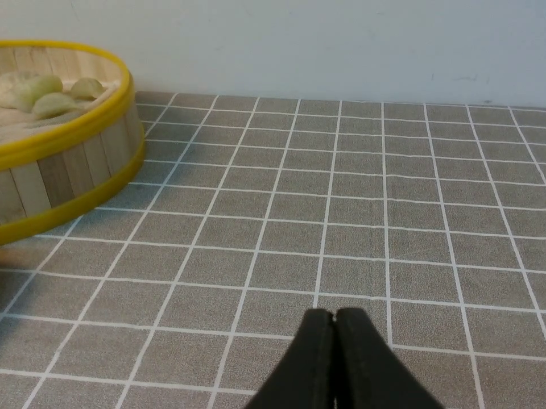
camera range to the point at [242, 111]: 60.5 centimetres
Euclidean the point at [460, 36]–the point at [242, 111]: 25.7 centimetres
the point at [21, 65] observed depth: 60.4 centimetres
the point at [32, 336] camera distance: 33.1 centimetres
